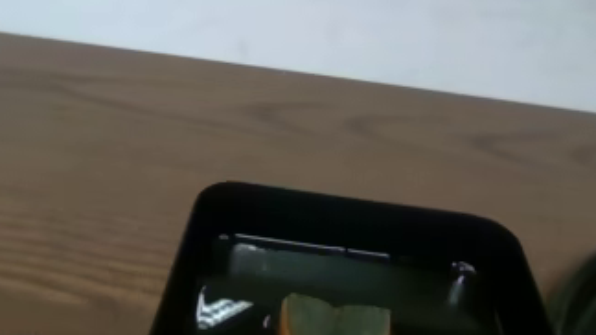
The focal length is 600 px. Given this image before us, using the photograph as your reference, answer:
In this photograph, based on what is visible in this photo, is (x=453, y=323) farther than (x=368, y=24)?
No

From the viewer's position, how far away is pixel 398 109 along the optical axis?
56.4 cm

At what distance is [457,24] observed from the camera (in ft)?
1.90

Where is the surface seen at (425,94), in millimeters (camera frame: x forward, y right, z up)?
(602, 128, 73)

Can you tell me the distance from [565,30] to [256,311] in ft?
1.43

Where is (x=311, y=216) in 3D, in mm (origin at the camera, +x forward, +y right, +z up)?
(357, 8, -29)

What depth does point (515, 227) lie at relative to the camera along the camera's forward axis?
1.401ft

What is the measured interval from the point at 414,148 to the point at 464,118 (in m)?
0.09

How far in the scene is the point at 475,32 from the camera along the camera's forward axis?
1.912 ft

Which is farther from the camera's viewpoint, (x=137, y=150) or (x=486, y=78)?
(x=486, y=78)

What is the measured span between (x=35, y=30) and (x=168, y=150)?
25.5cm

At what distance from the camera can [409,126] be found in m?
0.54

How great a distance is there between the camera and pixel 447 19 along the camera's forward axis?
577mm

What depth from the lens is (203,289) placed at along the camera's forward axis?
0.33 metres

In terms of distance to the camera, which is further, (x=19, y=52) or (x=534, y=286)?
(x=19, y=52)

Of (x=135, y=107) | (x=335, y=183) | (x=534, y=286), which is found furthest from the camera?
(x=135, y=107)

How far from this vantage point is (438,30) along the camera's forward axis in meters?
0.58

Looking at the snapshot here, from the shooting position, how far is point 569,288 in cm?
35.8

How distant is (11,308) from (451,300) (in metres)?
0.24

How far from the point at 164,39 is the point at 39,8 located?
4.99 inches

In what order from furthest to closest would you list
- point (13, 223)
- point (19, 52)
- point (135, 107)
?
point (19, 52) > point (135, 107) > point (13, 223)

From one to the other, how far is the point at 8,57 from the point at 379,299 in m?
0.42

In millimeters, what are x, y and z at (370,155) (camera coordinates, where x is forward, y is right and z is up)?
(484, 58, 10)
